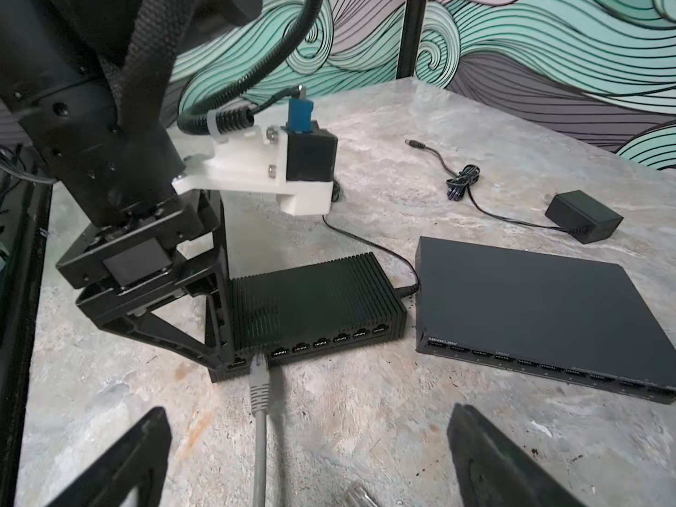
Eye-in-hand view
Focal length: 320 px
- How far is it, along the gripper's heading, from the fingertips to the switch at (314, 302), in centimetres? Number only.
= 12.9
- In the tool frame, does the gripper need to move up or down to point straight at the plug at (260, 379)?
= down
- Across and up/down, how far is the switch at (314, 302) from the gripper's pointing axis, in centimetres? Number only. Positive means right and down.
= (0.7, 5.5)
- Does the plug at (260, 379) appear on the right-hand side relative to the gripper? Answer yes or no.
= No
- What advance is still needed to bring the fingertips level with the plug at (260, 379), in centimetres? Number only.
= 8.2
